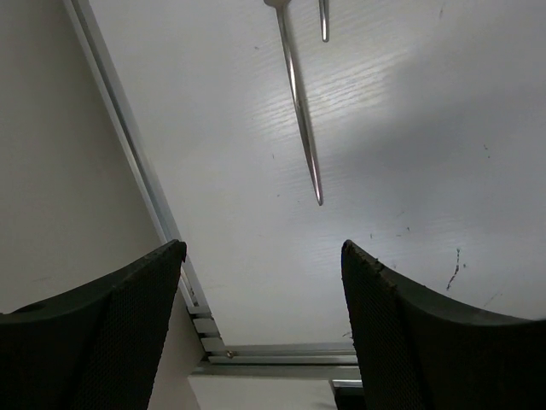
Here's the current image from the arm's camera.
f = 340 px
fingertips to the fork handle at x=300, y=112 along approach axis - 16.2 cm
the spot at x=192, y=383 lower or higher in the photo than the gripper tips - lower
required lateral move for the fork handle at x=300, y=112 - right
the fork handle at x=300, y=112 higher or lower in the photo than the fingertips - higher
